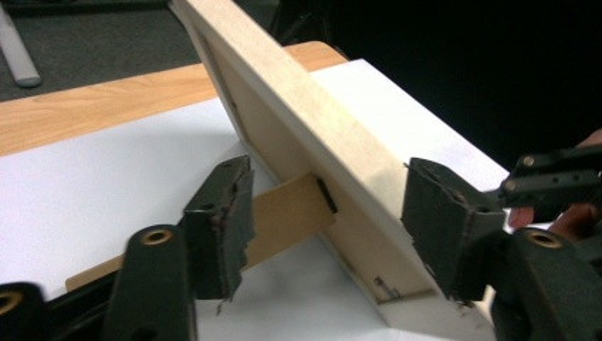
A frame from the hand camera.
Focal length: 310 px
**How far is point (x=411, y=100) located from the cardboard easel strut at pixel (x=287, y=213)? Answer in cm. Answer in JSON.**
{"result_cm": 42.5}

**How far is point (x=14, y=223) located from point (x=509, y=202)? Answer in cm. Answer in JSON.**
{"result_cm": 35.7}

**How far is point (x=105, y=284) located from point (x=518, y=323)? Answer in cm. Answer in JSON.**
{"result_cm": 8.9}

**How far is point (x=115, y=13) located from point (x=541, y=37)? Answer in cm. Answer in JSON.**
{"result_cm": 178.0}

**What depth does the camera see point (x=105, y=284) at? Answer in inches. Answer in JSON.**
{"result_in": 2.6}

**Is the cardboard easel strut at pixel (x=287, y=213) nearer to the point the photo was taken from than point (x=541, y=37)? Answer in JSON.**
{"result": true}

